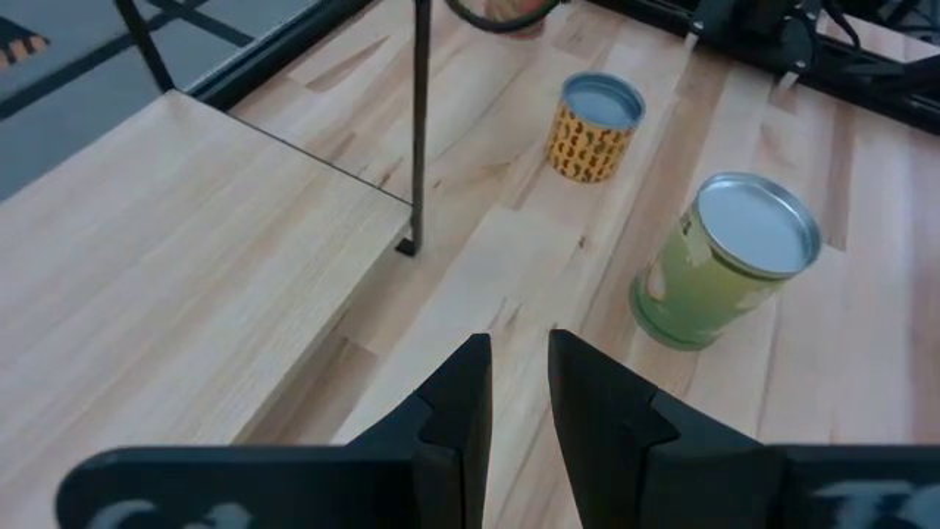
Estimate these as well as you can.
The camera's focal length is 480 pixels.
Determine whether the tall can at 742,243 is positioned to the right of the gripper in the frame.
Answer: Yes.
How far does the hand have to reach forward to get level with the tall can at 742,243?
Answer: That'd be 0.138 m.
